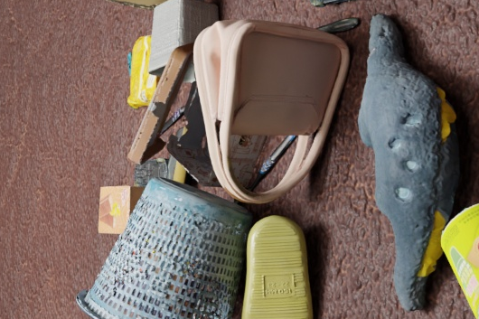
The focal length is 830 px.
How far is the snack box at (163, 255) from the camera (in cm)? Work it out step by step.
Edges: (136, 246), (191, 246)
Actual span across the view: about 8.7 cm
Apparent span = 191 - 136 = 55 px
Depth = focal length * actual span / apparent span = 830 * 8.7 / 55 = 131.3 cm
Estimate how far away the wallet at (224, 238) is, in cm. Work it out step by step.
Edges: (235, 204), (235, 282)
Actual span across the view: about 11.5 cm
Apparent span = 282 - 204 = 78 px
Depth = focal length * actual span / apparent span = 830 * 11.5 / 78 = 122.4 cm
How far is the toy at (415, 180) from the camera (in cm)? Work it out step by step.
Edges: (389, 15), (422, 308)
Actual span across the view: about 33.1 cm
Apparent span = sqrt((422 - 389)^2 + (308 - 15)^2) = 295 px
Depth = focal length * actual span / apparent span = 830 * 33.1 / 295 = 93.1 cm
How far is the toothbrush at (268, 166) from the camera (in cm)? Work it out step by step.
Edges: (293, 135), (248, 190)
Actual span across the view: about 10.0 cm
Apparent span = sqrt((293 - 248)^2 + (190 - 135)^2) = 71 px
Depth = focal length * actual span / apparent span = 830 * 10.0 / 71 = 116.9 cm
